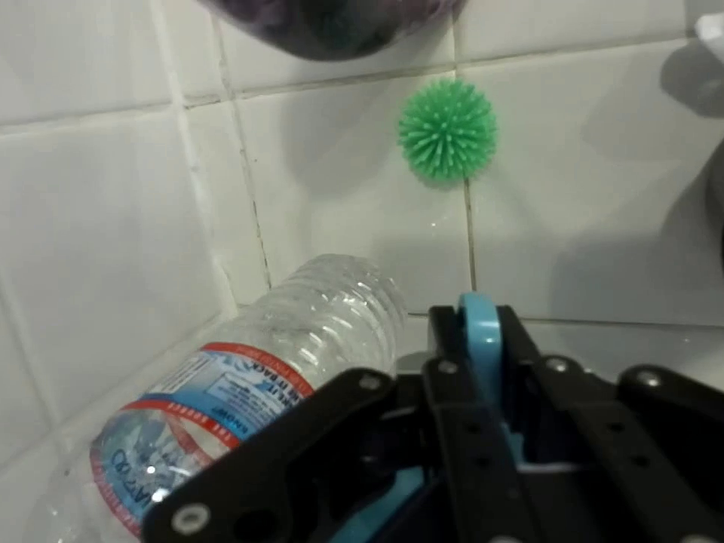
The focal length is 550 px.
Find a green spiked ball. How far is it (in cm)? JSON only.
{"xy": [446, 130], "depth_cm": 20.7}
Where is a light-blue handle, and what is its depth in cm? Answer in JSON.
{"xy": [484, 350], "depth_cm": 15.0}
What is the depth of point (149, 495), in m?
0.14
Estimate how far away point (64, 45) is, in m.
0.23
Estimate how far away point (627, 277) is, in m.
0.23
